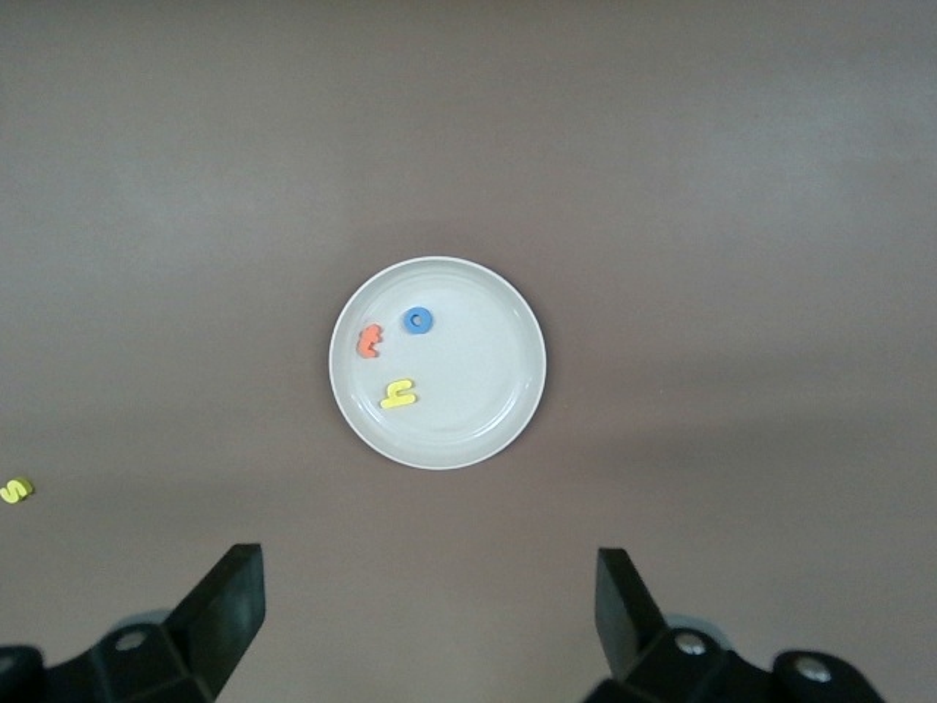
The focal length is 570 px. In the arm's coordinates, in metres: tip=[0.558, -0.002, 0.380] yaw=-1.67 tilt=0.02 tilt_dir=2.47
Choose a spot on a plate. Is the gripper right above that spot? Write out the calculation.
Plate: at (437, 352)
Spot straight below the gripper: (460, 365)
Offset right in the picture ≈ -0.022 m
Offset up in the picture ≈ 0.013 m
Picture right, in the arm's axes = (cos(yaw), sin(yaw)) = (cos(-1.67), sin(-1.67)) = (-0.099, -0.995)
Picture up, in the arm's axes = (-sin(yaw), cos(yaw)) = (0.995, -0.099)
Move = offset right × picture right + offset up × picture up = -0.022 × (-0.099, -0.995) + 0.013 × (0.995, -0.099) = (0.015, 0.021) m
Target = tip + move = (0.558, -0.002) + (0.015, 0.021) = (0.573, 0.019) m
Distance to move = √(0.015² + 0.021²) = 0.026 m
Lined up (within 0.02 m)? 0.026 ≥ 0.02, so no
